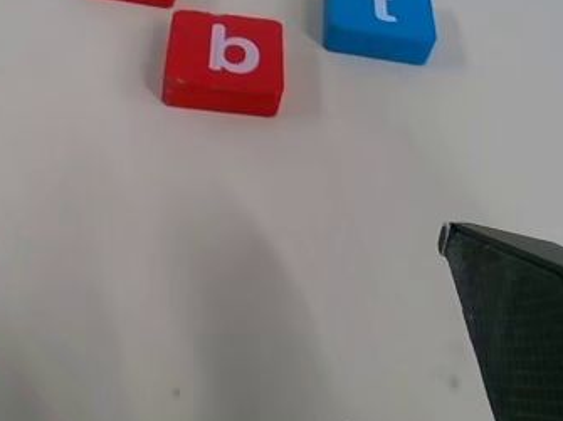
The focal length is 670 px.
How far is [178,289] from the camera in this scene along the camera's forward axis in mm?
140

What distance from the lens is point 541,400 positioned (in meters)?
0.08

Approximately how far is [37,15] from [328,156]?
0.10 metres

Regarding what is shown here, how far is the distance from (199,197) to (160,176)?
0.035ft

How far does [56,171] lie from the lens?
152 millimetres

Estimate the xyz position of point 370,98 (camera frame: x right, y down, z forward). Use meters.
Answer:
(0.024, -0.031, 0.187)

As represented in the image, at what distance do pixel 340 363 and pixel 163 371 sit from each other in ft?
0.11

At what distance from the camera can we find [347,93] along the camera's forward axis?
0.613 feet

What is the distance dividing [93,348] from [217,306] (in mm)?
27

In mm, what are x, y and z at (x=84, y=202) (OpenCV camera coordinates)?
(-45, -2, 148)

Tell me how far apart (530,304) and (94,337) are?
8.0cm

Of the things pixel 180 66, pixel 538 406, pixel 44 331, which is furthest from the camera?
pixel 180 66

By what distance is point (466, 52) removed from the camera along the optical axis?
203mm

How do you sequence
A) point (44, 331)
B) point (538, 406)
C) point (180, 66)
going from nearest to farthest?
point (538, 406), point (44, 331), point (180, 66)

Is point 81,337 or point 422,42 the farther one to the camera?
point 422,42

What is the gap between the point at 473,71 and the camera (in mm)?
198

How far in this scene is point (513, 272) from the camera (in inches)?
3.50

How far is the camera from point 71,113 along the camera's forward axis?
0.541 ft

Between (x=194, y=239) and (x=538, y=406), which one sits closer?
(x=538, y=406)

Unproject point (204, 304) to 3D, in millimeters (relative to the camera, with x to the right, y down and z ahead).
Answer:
(-16, 20, 139)

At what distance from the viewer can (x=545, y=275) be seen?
8.2 centimetres

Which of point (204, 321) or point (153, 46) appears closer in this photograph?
point (204, 321)
